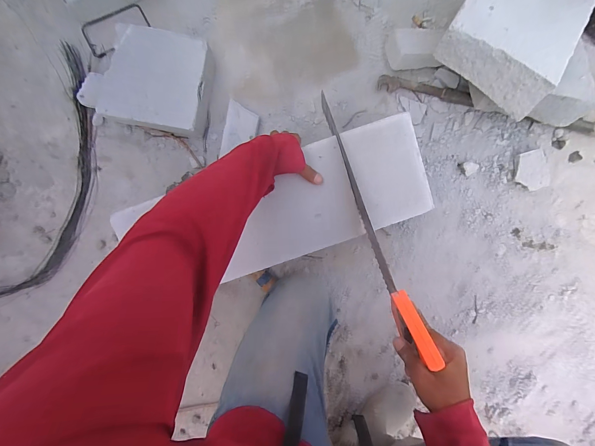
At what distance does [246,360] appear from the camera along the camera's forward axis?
49.1 centimetres

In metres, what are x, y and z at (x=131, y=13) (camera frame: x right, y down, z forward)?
(-0.397, -0.501, 0.682)

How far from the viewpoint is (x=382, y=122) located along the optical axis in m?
0.537

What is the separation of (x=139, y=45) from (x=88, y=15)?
0.182 meters

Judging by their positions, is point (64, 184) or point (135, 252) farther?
point (64, 184)

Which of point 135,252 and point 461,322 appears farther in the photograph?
point 461,322

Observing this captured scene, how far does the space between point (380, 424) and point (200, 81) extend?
85.4 cm

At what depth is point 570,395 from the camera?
70.6 cm

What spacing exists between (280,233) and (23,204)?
660 millimetres

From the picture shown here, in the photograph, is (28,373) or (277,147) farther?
(277,147)

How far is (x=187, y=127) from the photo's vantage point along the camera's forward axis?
0.619 m

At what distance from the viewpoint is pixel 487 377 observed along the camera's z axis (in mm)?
697

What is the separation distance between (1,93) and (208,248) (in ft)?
2.663

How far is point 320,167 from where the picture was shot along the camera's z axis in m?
0.544

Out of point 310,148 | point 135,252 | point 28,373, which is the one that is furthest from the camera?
point 310,148

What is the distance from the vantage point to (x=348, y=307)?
71.0 cm

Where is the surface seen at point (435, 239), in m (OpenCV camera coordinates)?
(0.337, 0.041, 0.699)

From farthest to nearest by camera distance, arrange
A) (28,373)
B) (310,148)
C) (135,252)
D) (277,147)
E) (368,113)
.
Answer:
(368,113) → (310,148) → (277,147) → (135,252) → (28,373)

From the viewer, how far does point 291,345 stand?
515 millimetres

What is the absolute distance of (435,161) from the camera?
688mm

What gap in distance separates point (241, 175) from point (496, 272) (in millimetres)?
665

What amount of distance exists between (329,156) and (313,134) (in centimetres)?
18.2

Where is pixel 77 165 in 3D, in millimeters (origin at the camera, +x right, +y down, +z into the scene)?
(-533, -139, 690)
